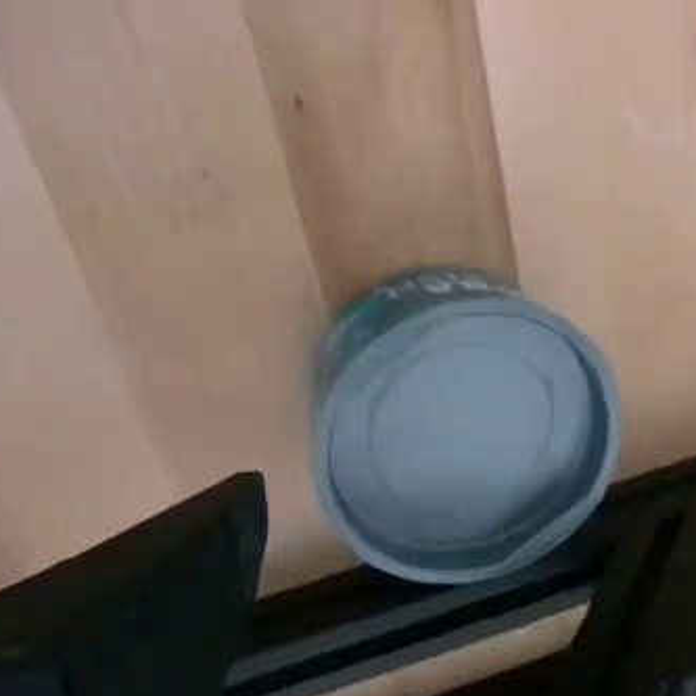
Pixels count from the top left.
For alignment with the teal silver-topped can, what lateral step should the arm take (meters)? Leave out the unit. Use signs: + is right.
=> -0.008
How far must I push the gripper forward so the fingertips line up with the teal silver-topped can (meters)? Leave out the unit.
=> 0.025
